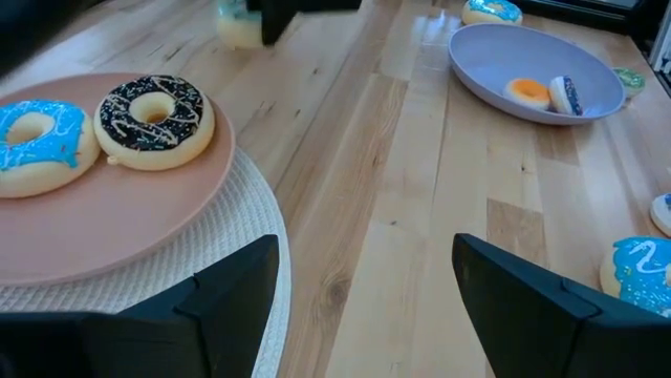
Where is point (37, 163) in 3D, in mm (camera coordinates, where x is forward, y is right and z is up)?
(210, -188, 19)

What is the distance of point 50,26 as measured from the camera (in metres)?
0.38

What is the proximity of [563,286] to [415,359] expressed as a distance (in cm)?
14.4

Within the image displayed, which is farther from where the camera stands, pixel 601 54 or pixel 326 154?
pixel 601 54

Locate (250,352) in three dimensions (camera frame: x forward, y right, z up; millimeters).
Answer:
(83, -22, -39)

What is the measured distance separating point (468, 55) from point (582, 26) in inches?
11.44

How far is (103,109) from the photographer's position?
240mm

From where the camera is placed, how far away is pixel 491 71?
411 millimetres

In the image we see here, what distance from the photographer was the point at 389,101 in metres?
0.35

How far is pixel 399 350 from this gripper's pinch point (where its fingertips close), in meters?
0.11

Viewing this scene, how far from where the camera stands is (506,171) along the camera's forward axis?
30.2cm

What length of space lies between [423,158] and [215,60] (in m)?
0.25

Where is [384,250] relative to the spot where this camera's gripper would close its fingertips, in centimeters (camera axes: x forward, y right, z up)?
(12.7, 2.2, -2.1)

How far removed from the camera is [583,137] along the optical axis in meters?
0.35

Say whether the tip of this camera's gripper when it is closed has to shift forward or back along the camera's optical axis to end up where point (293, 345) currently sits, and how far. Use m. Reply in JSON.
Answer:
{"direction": "forward", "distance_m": 0.080}

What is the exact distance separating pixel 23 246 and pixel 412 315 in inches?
9.32

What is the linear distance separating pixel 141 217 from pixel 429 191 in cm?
21.2

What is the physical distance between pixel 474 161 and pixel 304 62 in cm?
21.5

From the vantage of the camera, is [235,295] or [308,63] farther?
[308,63]

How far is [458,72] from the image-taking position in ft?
1.21

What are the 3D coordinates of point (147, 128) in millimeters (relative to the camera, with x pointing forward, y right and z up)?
(236, -134, 45)

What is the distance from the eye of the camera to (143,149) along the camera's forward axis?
0.751 feet

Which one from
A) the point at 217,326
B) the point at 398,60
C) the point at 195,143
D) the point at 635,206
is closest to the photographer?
the point at 217,326

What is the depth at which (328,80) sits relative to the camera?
14.38 inches

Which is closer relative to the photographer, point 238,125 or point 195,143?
point 195,143

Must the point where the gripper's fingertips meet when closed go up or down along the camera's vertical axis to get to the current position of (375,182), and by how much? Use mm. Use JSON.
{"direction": "up", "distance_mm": 28}

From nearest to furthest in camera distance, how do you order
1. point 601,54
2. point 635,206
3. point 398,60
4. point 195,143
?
point 195,143
point 635,206
point 398,60
point 601,54
